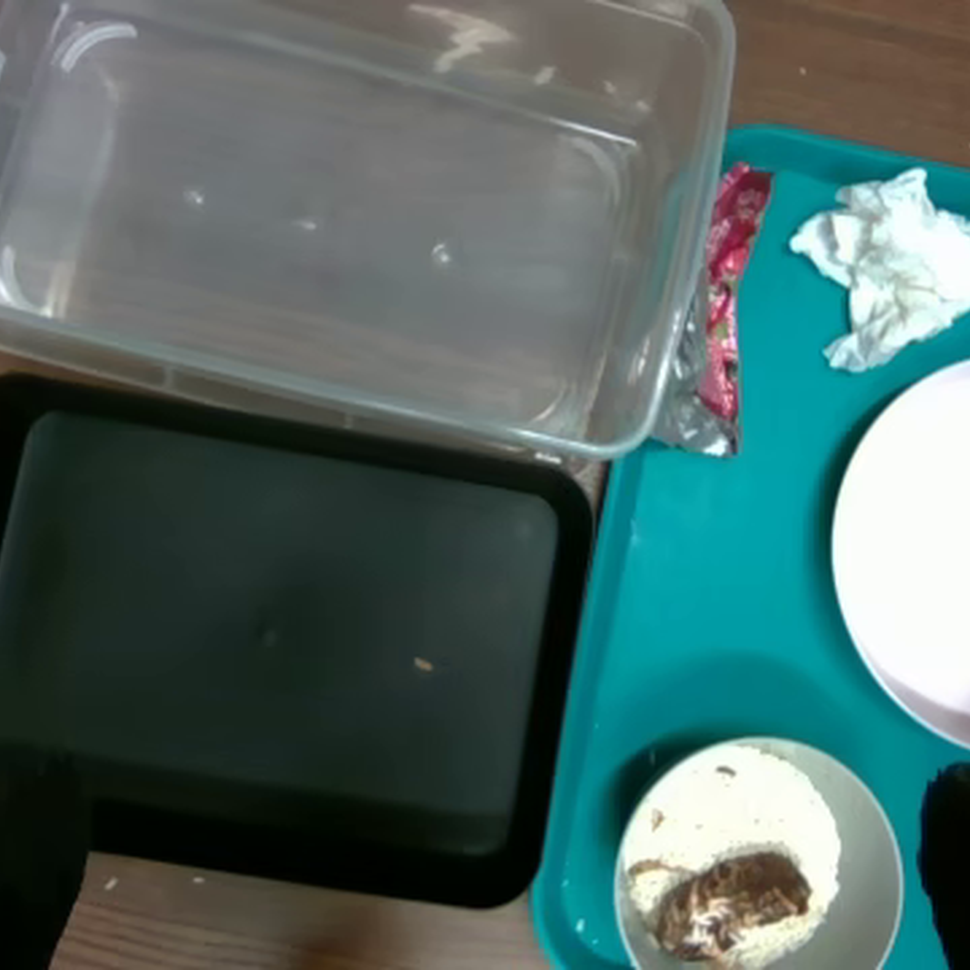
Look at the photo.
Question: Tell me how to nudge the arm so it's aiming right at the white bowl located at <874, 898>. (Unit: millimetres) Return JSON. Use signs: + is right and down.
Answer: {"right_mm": 158, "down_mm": 252}

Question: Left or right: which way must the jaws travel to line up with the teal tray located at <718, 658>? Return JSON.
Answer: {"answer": "right"}

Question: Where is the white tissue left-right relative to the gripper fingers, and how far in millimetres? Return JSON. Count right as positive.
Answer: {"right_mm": 177}

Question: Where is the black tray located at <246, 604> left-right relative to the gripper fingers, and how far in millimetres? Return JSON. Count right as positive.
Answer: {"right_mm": -119}

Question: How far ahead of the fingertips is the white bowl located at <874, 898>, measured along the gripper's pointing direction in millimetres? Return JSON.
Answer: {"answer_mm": 188}

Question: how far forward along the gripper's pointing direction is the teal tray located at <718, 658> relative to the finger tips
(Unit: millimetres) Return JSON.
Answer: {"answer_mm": 263}

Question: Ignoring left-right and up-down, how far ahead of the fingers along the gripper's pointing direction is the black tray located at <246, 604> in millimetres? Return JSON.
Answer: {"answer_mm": 262}

